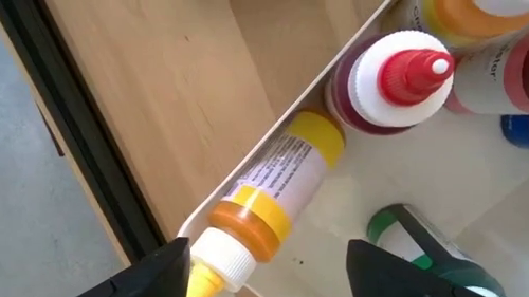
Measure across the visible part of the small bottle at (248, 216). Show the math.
Actual size: about 3.1 cm
Edges: (224, 196), (280, 243)
Size in the image = sqrt((280 - 224)^2 + (243 - 196)^2) = 73 px
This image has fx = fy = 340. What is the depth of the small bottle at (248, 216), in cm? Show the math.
Depth = focal length * actual size / size in the image = 340 * 3.1 / 73 = 14.4 cm
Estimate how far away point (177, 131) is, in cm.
20.8
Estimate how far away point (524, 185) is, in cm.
19.3
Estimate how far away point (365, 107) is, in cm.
10.3
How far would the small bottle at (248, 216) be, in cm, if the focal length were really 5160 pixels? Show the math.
Depth = focal length * actual size / size in the image = 5160 * 3.1 / 73 = 219.1 cm
